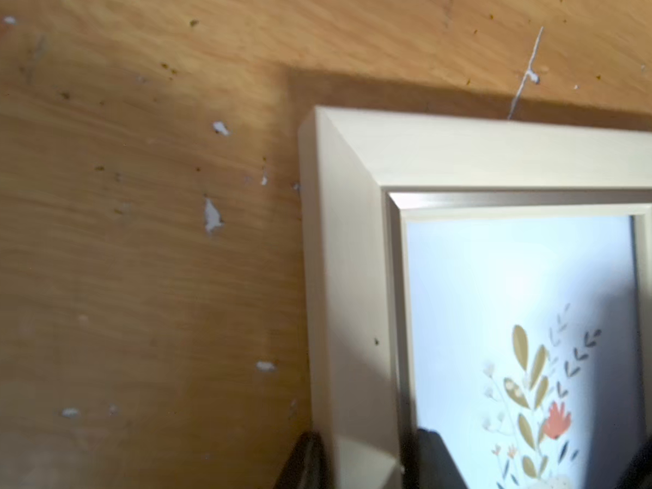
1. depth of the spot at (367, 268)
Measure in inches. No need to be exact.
The spot at (367, 268) sits about 3 in away.
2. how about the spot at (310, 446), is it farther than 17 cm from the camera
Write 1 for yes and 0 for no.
0
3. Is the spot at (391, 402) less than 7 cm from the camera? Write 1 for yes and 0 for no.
0
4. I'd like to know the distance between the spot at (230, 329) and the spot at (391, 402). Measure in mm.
They're about 43 mm apart.
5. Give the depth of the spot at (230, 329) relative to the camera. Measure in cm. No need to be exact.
The camera is 10 cm from the spot at (230, 329).
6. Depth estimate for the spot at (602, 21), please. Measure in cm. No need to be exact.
It's roughly 13 cm from the lens.
